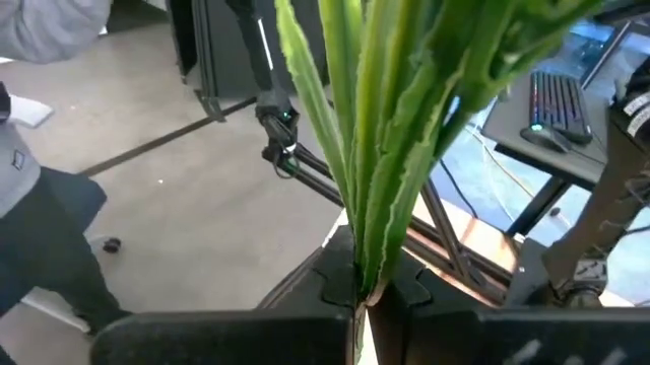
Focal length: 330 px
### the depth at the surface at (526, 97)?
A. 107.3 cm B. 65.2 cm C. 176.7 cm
A

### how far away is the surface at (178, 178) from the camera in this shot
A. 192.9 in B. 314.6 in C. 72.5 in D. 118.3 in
C

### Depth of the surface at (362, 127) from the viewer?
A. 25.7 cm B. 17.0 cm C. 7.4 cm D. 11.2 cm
C

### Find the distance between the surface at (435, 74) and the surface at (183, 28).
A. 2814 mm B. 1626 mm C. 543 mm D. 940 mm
A

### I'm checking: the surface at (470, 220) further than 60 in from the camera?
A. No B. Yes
A

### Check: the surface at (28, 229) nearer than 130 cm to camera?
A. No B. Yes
B

